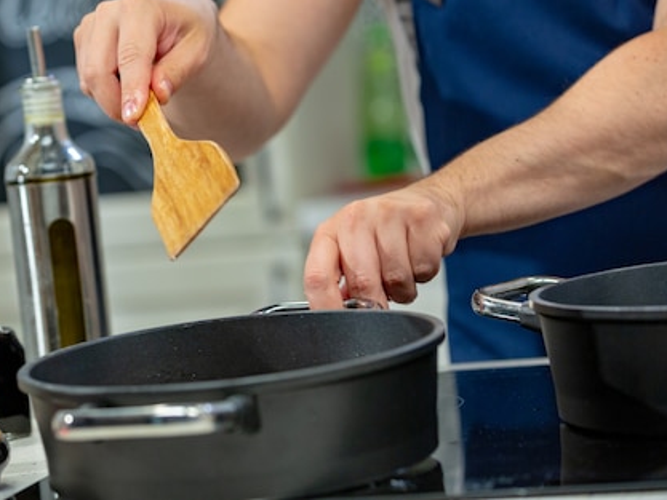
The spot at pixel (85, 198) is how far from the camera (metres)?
2.16 metres.
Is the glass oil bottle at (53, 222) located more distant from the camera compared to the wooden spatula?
Yes.
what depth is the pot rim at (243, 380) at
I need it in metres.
1.60 metres.
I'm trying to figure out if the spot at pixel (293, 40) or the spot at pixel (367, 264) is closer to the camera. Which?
The spot at pixel (367, 264).
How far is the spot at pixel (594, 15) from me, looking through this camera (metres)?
2.38 metres.
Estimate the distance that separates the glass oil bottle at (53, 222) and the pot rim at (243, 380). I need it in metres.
0.57 metres.
